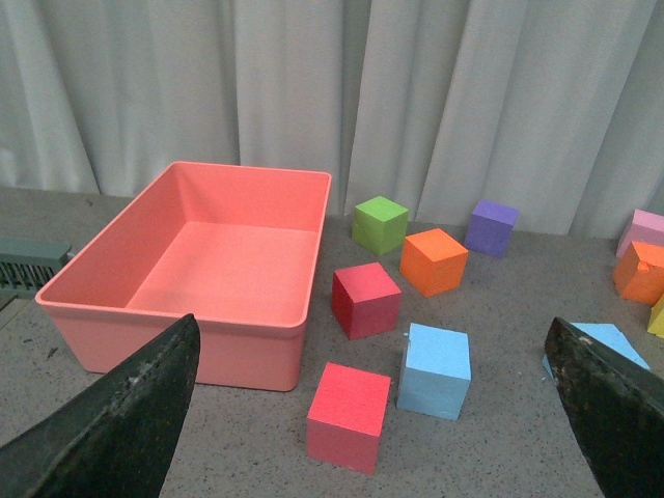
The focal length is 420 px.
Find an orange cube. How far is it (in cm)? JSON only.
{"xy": [434, 259], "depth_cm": 52.9}
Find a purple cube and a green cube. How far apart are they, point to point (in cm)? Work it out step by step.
Purple cube: at (494, 218), depth ≈ 62.9 cm
Green cube: at (381, 218), depth ≈ 61.8 cm
Difference in the image plane ≈ 17.4 cm
Depth difference = 62.9 - 61.8 = 1.1 cm
Distance = √(difference in the image plane² + depth difference²) = √(17.4² + 1.1²) = 17.4 cm
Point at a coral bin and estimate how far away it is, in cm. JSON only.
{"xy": [218, 243], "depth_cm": 63.9}
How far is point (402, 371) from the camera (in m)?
0.411
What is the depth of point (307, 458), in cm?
36.8
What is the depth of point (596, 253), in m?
0.682
